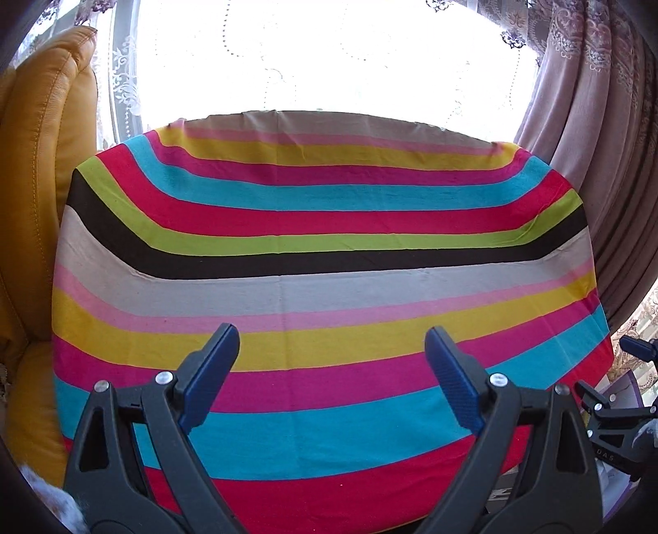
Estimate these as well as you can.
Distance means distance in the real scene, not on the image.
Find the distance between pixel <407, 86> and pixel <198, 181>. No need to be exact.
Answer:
About 48 centimeters
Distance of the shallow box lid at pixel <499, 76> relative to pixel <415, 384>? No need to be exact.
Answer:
No shallow box lid in view
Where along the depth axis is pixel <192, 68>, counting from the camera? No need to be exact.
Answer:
About 36 centimeters
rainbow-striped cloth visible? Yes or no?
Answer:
Yes
